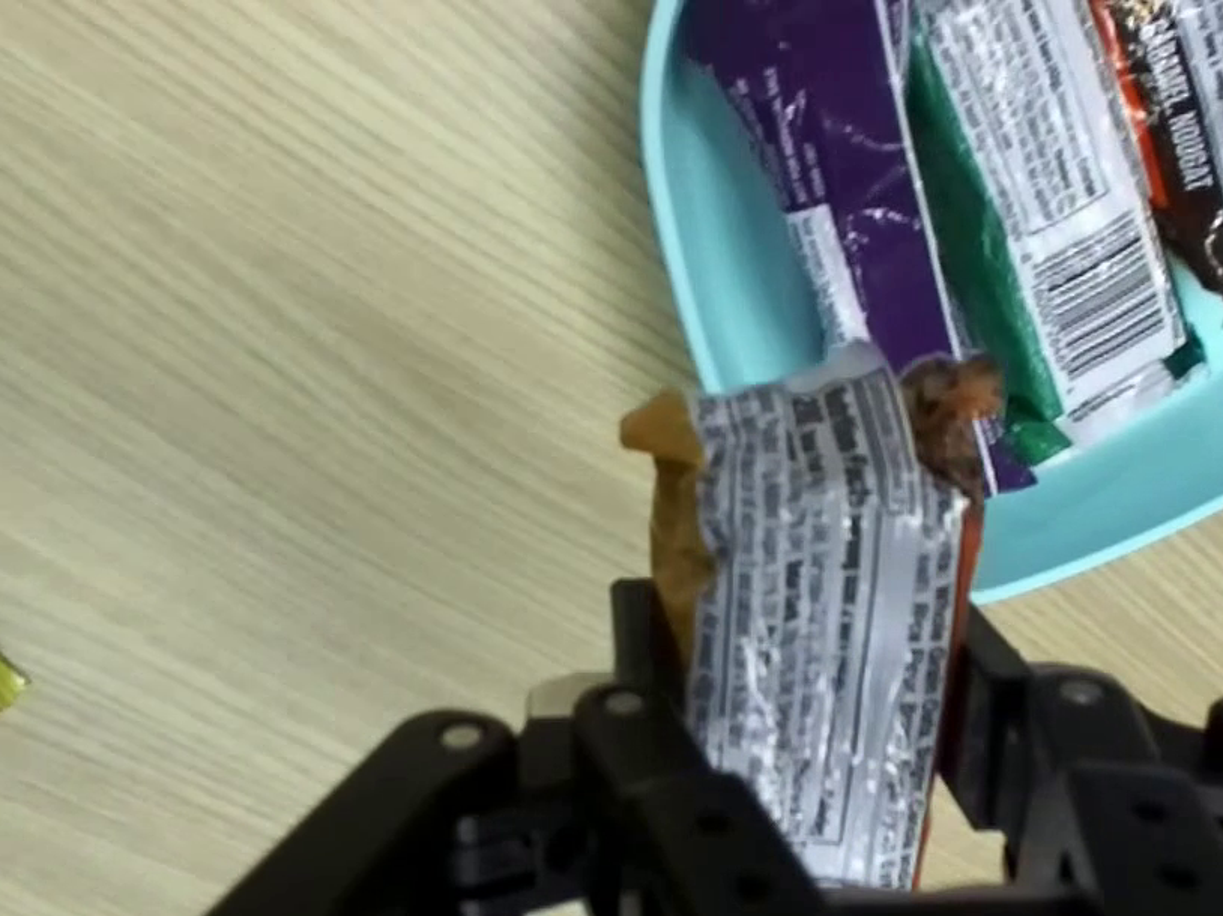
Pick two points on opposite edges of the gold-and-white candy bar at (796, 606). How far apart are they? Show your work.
Actual span ≈ 3.8 cm
Endpoints: (659, 589), (953, 626)
Apparent span = √((953 − 659)² + (626 − 589)²) = 296 px
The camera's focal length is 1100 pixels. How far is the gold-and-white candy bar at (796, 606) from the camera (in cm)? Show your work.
Depth = focal length × actual span / apparent span = 1100 × 3.8 / 296 = 14.1 cm
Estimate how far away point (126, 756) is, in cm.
27.5
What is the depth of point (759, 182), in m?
0.246
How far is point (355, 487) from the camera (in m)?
0.259
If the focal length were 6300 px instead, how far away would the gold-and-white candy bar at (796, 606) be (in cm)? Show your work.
Depth = focal length × actual span / apparent span = 6300 × 3.8 / 296 = 80.9 cm
